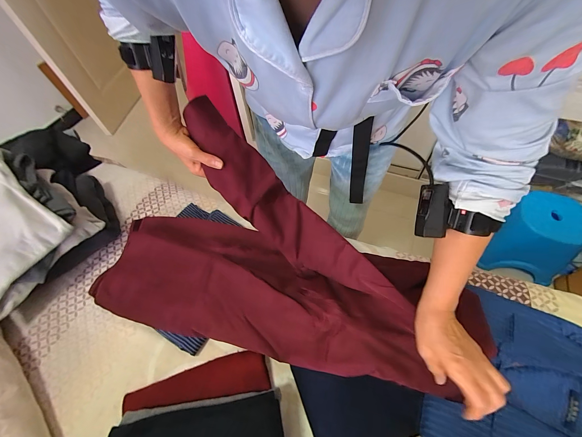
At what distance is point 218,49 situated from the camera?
10.90 inches

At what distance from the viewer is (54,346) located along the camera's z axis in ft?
1.762

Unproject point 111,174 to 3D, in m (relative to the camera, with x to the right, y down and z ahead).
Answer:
(-0.581, -0.142, 0.828)

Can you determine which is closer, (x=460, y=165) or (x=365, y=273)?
(x=460, y=165)

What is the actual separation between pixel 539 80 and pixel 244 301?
504 mm

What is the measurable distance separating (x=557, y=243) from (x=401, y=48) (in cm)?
114.8

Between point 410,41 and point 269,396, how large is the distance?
49.5 cm

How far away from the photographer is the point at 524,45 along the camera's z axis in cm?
18.3

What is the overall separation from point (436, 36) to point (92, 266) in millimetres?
789

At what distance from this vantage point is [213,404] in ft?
1.402

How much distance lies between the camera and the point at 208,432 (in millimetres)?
399

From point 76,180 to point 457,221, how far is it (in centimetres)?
87.6

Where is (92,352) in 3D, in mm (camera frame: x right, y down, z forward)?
(-409, 276, 527)

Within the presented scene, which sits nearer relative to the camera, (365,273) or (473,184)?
(473,184)

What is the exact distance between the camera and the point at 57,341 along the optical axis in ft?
1.773

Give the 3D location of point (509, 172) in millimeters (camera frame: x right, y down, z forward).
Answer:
(250, -52, 291)

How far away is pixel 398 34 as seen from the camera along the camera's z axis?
19.8 centimetres

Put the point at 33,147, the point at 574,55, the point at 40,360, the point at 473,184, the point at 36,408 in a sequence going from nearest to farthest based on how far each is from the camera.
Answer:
1. the point at 574,55
2. the point at 473,184
3. the point at 36,408
4. the point at 40,360
5. the point at 33,147

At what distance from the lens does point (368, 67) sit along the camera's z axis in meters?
0.231

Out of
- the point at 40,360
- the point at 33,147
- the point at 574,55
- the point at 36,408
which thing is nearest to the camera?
the point at 574,55

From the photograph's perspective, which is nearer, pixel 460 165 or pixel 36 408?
pixel 460 165

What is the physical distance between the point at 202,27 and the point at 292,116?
4.99 inches

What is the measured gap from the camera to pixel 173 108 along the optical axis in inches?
17.93
